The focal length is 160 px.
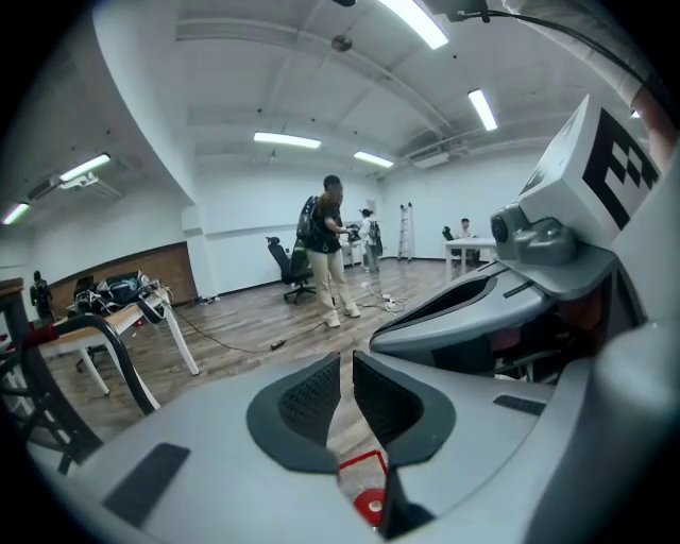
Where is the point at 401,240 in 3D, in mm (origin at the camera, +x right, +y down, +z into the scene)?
(1936, -1065, 5307)

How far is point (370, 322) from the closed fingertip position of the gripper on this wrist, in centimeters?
168.0

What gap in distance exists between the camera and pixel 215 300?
306.1 cm

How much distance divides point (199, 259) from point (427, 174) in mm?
6457

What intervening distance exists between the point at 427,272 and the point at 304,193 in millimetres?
3769

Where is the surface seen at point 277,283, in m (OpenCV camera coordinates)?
(-1.793, 0.312, 4.123)

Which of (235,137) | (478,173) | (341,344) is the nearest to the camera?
(341,344)

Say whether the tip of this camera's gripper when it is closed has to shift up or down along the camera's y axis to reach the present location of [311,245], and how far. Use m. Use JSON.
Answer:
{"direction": "up", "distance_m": 0.310}

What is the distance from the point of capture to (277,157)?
3.316m

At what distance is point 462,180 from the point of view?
3.380m

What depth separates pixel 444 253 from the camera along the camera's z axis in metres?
4.322

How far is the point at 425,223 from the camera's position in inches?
181.38

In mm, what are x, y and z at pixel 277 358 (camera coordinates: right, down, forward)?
(-568, 741, 1212)

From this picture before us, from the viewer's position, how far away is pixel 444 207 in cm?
400.4

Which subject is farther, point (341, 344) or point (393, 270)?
point (393, 270)

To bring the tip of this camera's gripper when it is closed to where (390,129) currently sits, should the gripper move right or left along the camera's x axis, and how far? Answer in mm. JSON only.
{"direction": "right", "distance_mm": 1069}

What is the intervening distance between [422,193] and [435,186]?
0.470 meters

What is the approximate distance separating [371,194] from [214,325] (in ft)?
18.568

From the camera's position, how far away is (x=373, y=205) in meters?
5.439

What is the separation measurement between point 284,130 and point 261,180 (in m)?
1.460

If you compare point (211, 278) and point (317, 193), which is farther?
point (317, 193)

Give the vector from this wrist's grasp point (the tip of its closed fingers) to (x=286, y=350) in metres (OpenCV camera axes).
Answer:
(-0.536, 0.660, 1.216)

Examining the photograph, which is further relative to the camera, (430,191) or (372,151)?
(430,191)

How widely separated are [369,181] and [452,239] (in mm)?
3384

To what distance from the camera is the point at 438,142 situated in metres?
2.790

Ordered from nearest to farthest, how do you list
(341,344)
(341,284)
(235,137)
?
(341,344) < (341,284) < (235,137)

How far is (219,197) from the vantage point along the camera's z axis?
2953mm
